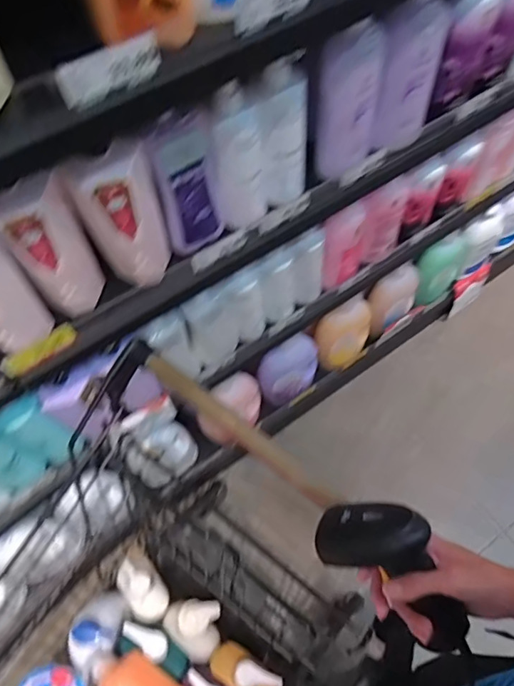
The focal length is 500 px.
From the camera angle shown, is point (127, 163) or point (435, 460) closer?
point (127, 163)

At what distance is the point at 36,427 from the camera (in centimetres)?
88.0

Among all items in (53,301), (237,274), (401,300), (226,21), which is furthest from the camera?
(401,300)

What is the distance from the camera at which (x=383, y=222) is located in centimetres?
108.4

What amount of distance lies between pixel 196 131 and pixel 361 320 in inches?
29.94

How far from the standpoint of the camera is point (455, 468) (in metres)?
1.437

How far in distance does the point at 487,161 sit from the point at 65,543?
1443mm

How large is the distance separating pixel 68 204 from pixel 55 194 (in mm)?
21

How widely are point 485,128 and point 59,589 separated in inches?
61.66

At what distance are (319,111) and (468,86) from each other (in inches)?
12.89

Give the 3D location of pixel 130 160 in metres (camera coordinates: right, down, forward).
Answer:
(-0.134, -0.194, 0.617)

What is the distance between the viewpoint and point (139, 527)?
125.6 cm

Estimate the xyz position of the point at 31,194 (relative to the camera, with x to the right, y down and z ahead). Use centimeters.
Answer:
(-24.3, -15.5, 62.2)

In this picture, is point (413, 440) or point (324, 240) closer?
point (324, 240)

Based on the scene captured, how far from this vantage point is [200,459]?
4.347 feet

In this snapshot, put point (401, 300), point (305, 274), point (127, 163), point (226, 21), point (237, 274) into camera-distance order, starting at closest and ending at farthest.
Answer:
1. point (226, 21)
2. point (127, 163)
3. point (237, 274)
4. point (305, 274)
5. point (401, 300)

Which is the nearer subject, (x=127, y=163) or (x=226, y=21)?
(x=226, y=21)

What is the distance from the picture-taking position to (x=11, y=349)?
27.48 inches

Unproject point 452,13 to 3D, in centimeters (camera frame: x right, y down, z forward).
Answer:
(28.6, -45.6, 74.8)

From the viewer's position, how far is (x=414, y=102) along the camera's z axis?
0.823 meters

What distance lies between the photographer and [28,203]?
1.940ft

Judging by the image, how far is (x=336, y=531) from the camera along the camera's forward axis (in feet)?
1.296

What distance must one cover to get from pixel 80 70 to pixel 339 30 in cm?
32.6
